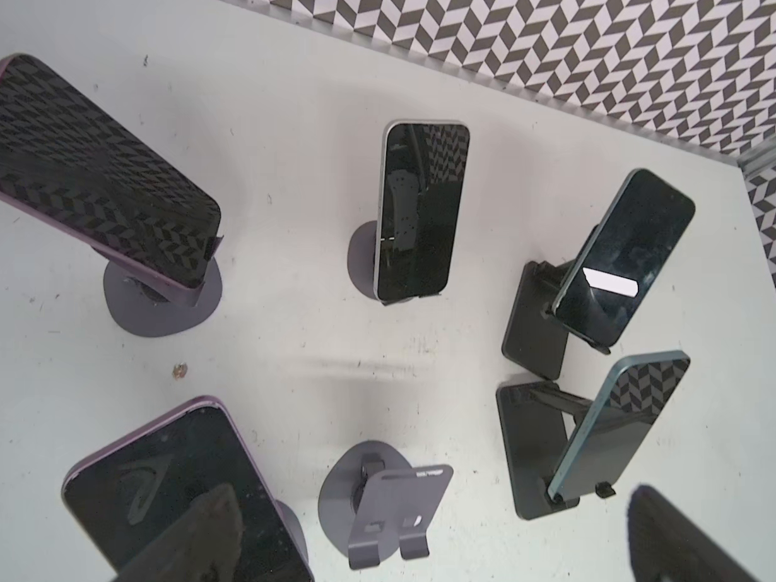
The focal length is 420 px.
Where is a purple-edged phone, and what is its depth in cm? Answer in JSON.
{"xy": [39, 148], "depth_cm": 22.1}
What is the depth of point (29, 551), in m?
0.279
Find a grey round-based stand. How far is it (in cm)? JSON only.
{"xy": [152, 312], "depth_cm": 34.9}
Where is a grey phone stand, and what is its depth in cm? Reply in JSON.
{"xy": [380, 498], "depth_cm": 27.6}
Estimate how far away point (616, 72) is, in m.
0.590
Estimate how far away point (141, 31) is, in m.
0.435
